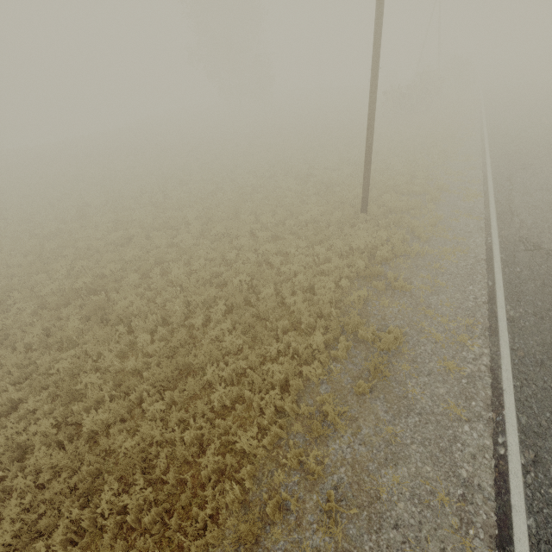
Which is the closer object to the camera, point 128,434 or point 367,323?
point 128,434

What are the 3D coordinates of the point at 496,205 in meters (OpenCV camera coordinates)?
(9.19, -2.93, 11.52)

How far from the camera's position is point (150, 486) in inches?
209

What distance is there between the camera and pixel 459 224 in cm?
1100

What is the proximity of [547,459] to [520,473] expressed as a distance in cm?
56

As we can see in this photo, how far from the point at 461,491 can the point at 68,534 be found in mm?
6637

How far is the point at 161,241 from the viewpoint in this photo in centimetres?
1189

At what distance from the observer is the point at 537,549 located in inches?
153

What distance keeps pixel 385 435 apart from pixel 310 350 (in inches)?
91.4

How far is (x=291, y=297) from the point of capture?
8617 millimetres

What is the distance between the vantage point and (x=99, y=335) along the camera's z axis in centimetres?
780

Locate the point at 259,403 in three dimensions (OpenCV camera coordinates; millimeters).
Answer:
(-375, 2838, 6156)

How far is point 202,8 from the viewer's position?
3128 cm

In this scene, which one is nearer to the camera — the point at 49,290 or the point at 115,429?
the point at 115,429

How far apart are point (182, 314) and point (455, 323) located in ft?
25.5

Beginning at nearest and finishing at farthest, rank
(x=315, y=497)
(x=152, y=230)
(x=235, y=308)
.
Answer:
(x=315, y=497), (x=235, y=308), (x=152, y=230)

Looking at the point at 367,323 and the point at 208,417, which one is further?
the point at 367,323

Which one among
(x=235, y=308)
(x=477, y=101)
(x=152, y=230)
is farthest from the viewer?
(x=477, y=101)

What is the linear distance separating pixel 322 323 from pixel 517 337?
4.61 meters
